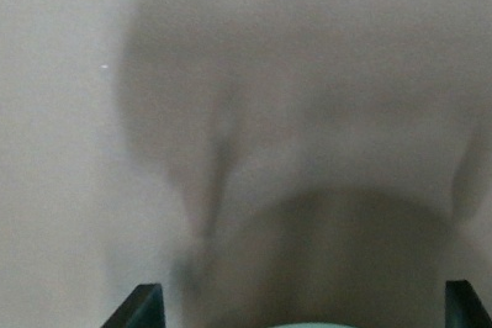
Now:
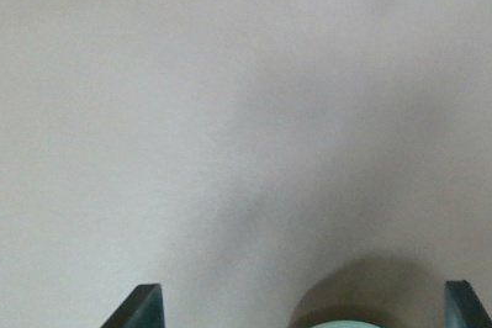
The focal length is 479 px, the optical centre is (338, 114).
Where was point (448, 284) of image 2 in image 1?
on the gripper
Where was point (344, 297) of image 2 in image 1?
[257, 286]
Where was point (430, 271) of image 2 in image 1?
[403, 195]
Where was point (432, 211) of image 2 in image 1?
[368, 72]
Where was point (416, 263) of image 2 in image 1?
[369, 187]
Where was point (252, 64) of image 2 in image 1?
out of view
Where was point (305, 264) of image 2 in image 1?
[159, 247]
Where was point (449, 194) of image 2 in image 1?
[393, 23]
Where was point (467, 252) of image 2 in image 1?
[465, 136]
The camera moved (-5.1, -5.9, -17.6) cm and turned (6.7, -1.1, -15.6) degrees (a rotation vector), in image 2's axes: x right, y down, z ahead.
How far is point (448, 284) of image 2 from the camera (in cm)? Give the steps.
Match in image 1: it moves with the camera, so can't triangulate
Depth by eye ≈ 14.5 cm
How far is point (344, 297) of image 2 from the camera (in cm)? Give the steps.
Match in image 1: (257, 286)
Lens distortion: small
With the camera's turn undone = (257, 286) rotated by (-6.7, 1.1, 15.6) degrees = (210, 322)
Disparity in x = 210 - 344 = -134 px
Pixels from centre = 210 - 338 = -128 px
Depth = (focal length * move right - pixels from centre * move ahead) / disparity = (479 * (-5.1) - (-128) * (-17.6)) / (-134) = (-2442.9 - 2252.8) / (-134) = -4695.7 / (-134) = 35.0 cm
